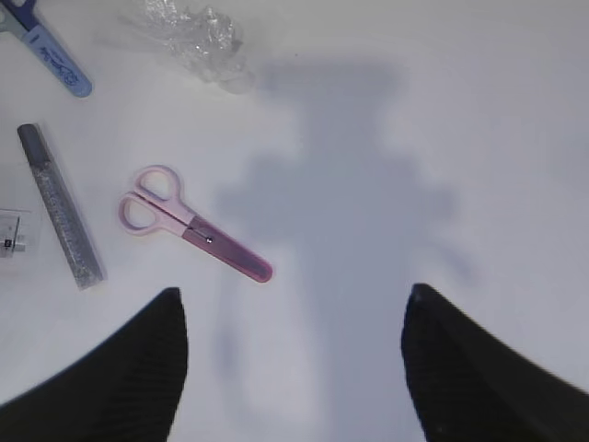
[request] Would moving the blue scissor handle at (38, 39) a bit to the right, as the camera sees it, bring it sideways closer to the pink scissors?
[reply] yes
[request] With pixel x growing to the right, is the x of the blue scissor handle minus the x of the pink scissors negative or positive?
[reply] negative
